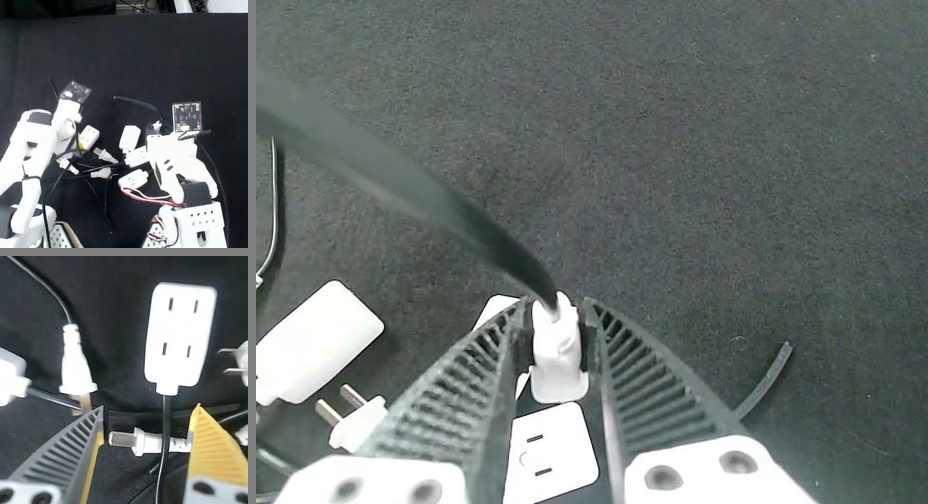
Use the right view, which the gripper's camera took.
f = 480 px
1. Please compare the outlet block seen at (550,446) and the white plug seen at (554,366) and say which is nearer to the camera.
The white plug
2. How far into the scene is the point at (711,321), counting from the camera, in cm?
Around 21.2 centimeters
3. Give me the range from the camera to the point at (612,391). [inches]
Around 3.8 inches
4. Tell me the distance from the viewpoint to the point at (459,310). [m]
Around 0.226 meters
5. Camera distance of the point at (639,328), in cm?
Around 11.4 centimeters
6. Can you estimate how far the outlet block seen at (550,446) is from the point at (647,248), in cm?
Around 9.9 centimeters
